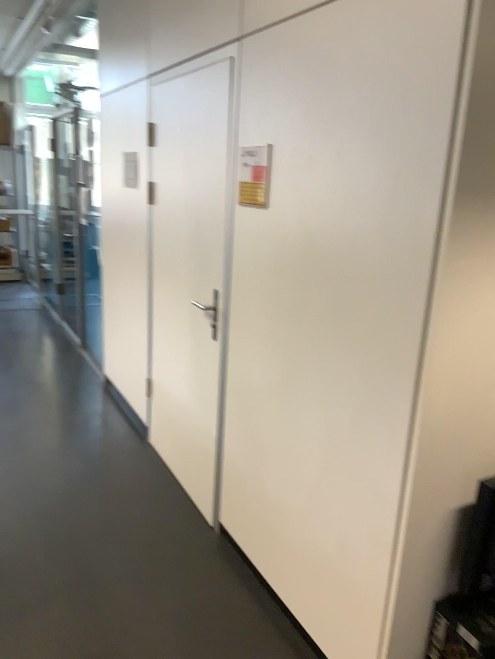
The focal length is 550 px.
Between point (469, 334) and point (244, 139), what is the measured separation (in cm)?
117

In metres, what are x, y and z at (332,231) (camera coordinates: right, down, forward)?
(0.26, -0.27, 1.64)

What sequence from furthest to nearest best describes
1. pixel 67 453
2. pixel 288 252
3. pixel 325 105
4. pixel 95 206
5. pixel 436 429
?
pixel 95 206 → pixel 67 453 → pixel 288 252 → pixel 325 105 → pixel 436 429

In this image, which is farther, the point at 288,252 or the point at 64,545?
the point at 64,545

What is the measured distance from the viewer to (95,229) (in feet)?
12.4

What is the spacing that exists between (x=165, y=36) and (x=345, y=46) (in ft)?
4.36

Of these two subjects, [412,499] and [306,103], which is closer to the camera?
[412,499]

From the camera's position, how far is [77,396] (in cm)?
397

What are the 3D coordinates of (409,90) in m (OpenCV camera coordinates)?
(0.39, -0.56, 1.33)

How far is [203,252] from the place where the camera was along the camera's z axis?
248cm

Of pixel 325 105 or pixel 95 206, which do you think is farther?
pixel 95 206

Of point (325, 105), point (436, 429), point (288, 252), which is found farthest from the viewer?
point (288, 252)

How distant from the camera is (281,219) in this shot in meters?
1.90

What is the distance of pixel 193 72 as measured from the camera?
2469mm

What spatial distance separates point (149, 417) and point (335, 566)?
6.19 ft

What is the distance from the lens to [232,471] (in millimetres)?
2387

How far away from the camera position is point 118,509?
2.66m

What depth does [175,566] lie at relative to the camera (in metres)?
2.31

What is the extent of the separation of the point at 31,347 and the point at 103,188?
201 cm

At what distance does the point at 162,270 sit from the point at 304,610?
71.4 inches

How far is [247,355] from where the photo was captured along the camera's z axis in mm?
2178

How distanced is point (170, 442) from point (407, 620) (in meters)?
1.65

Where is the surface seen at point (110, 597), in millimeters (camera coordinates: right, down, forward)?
(-522, 1059, 2121)
